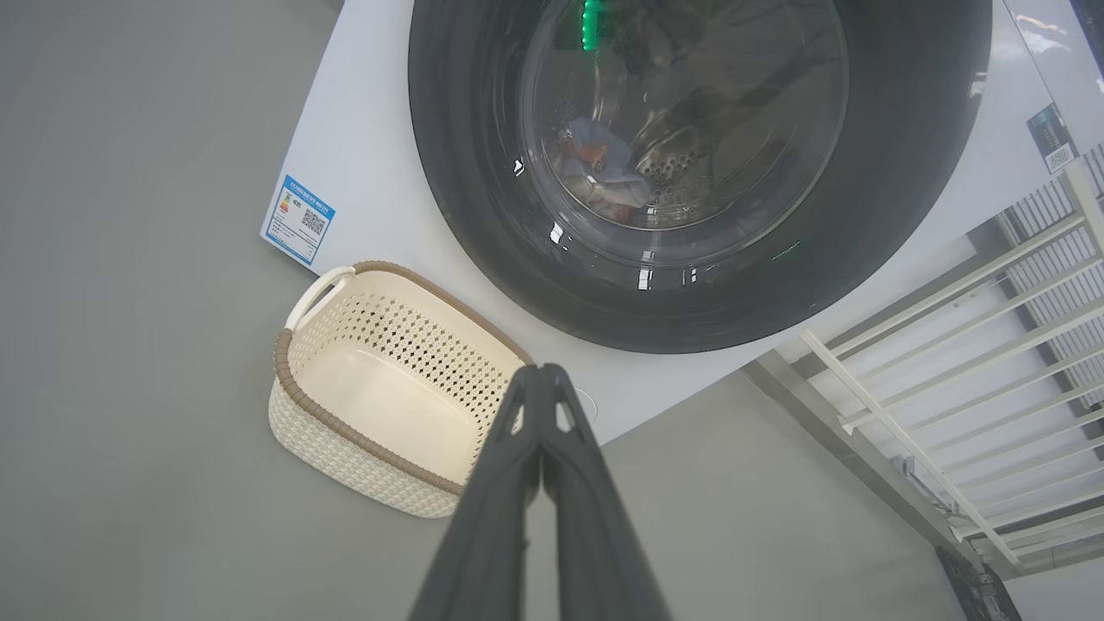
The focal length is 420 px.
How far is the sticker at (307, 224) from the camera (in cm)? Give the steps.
Physical span ≈ 6.9 cm
Endpoints: (274, 208), (325, 233)
Span in the image = √((325 − 274)² + (233 − 208)²) = 57 px
Depth = focal length × physical span ÷ span in the image = 420 × 6.9 ÷ 57 = 50.8 cm
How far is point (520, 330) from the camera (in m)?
0.555
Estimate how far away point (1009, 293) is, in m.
1.132
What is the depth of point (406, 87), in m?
0.399
